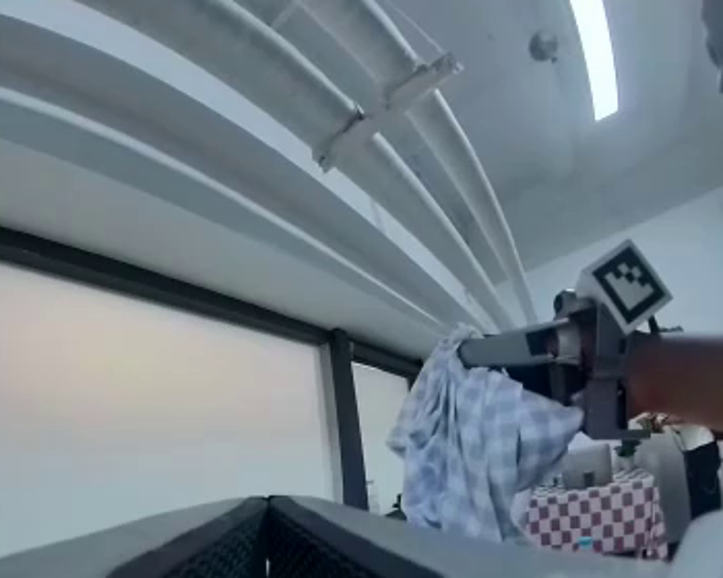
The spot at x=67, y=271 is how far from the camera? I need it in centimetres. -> About 57.2 cm
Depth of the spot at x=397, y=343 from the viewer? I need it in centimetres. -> About 172.3 cm
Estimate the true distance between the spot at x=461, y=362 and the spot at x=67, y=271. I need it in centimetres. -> About 88.2 cm
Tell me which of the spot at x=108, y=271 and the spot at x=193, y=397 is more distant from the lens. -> The spot at x=193, y=397
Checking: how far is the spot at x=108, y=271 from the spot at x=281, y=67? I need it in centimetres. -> About 65.6 cm
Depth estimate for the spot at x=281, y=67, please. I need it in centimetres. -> About 61.5 cm
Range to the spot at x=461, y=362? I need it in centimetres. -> About 27.7 cm
